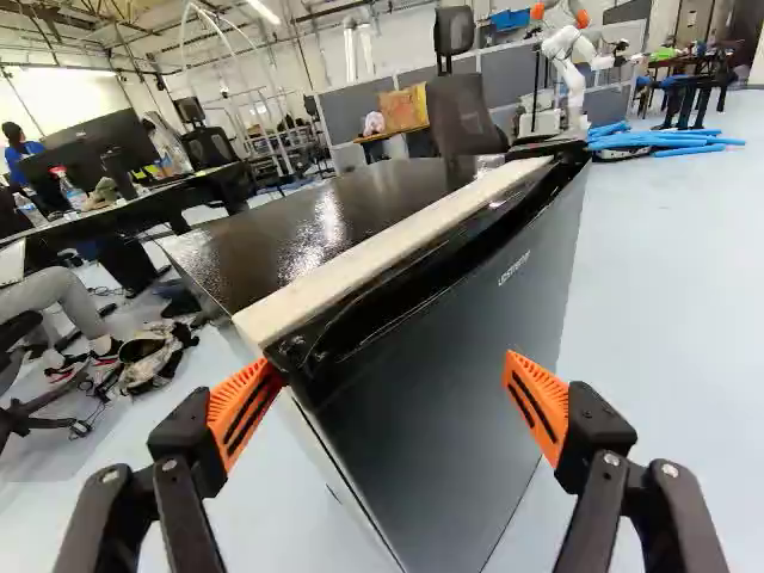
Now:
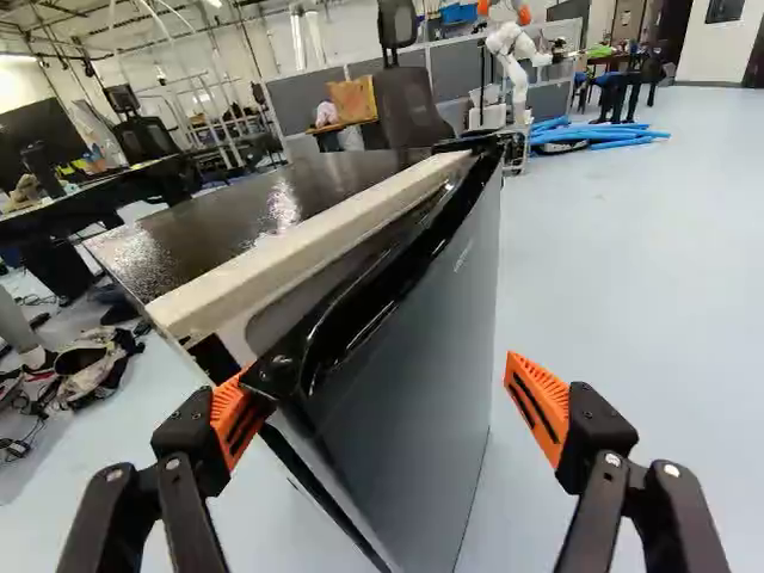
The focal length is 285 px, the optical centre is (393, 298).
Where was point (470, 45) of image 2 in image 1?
[523, 51]
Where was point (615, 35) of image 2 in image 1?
[679, 36]
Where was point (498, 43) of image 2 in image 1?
[554, 47]
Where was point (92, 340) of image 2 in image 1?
[153, 332]
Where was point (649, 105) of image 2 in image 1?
[720, 110]
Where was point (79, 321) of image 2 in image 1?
[142, 313]
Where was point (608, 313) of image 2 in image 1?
[678, 338]
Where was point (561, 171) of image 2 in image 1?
[620, 178]
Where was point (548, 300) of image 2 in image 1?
[607, 319]
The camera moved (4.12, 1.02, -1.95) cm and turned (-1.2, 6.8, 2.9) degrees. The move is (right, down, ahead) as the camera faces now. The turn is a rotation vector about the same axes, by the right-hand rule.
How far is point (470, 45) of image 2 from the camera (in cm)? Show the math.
Same point in image 1: (523, 51)
Lens distortion: small
Without the rotation = (523, 51) rotated by (1.2, -6.8, -2.9) degrees = (474, 46)
Shift in x = 474 - 470 = 4 px, too small to triangulate
Depth: about 296.7 cm
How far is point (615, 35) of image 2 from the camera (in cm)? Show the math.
Same point in image 1: (679, 36)
Lens distortion: too large to triangulate
Depth: about 680.6 cm
